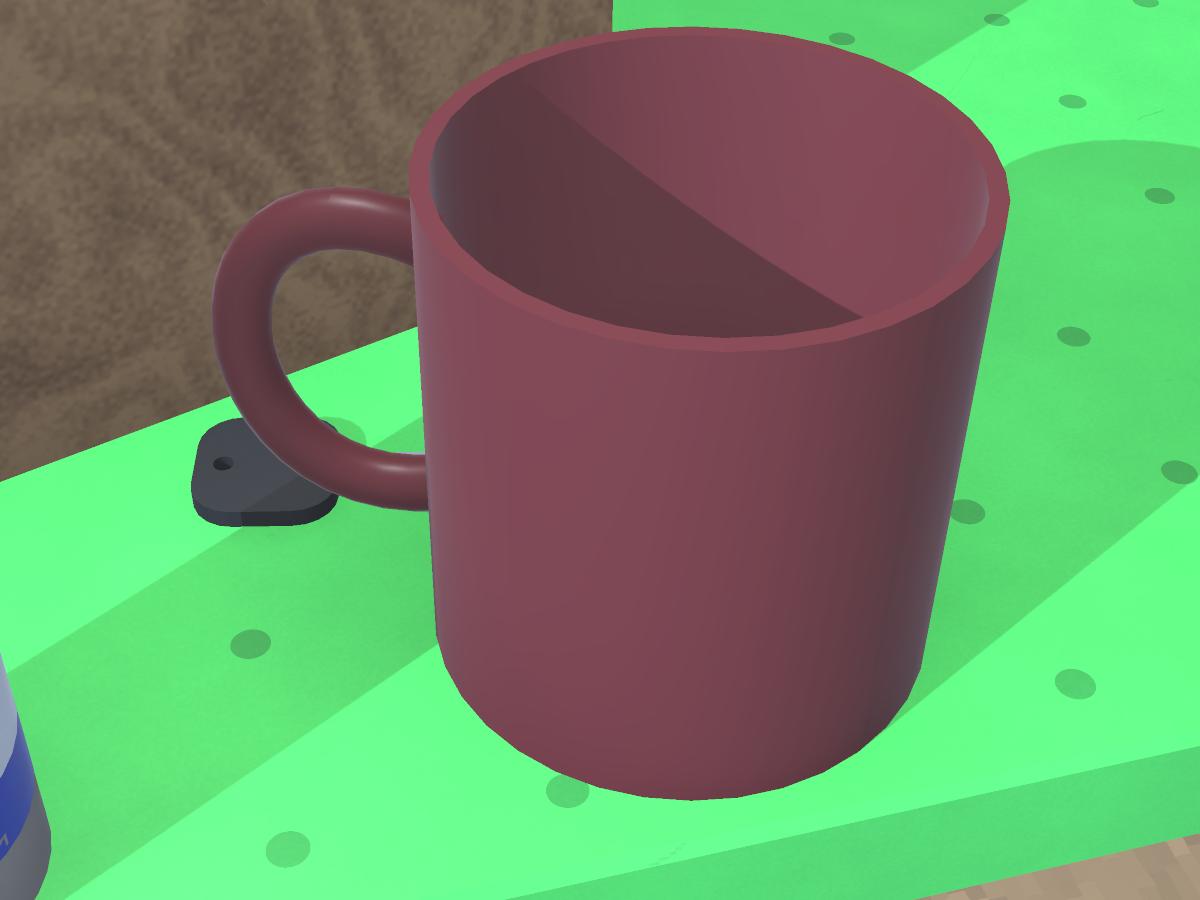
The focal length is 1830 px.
If I'm looking through this camera, how far away is the mug at column 655, row 472 in centimeters? Roughly is fine.
Answer: 25
Does the spot at column 1137, row 497 appear deeper in the image than the spot at column 954, row 345?
Answer: yes
Which is closest to the camera between the spot at column 806, row 521 and the spot at column 1178, row 789?
Answer: spot at column 806, row 521
Of the two, the spot at column 155, row 85 and the spot at column 460, row 266, which one is farther back?
Answer: spot at column 155, row 85
